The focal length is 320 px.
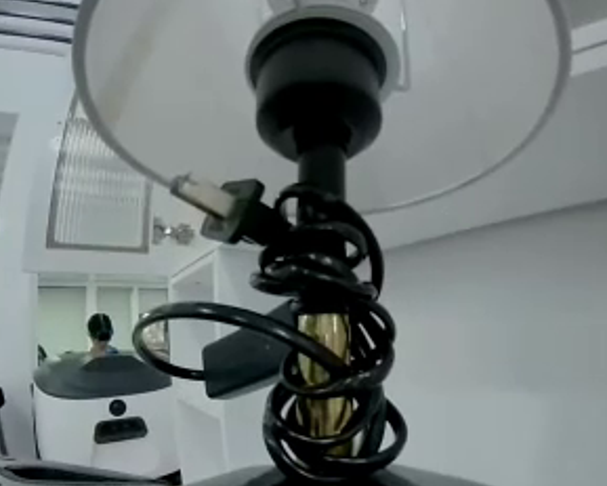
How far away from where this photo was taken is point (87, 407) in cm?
80.8

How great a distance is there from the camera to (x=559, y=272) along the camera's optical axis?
32.0 centimetres

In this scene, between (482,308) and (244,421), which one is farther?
(244,421)

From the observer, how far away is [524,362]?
1.084 ft

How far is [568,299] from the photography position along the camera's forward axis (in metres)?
0.306

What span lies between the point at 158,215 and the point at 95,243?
0.159 m

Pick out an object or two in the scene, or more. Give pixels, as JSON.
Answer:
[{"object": "cord", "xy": [335, 407]}, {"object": "table lamp", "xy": [322, 102]}]

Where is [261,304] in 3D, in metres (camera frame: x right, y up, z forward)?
(-0.071, -0.099, 0.518)

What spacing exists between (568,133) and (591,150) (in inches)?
1.58

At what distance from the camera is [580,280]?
298 millimetres

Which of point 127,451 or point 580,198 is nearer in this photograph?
point 580,198

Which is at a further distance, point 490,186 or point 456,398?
point 456,398

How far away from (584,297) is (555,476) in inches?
9.03

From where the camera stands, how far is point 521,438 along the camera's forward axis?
0.994 ft

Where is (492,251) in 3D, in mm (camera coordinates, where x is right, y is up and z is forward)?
(258, -3, 397)

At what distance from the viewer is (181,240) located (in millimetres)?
759

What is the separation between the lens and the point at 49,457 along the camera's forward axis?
0.719 m

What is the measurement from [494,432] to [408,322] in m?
0.213
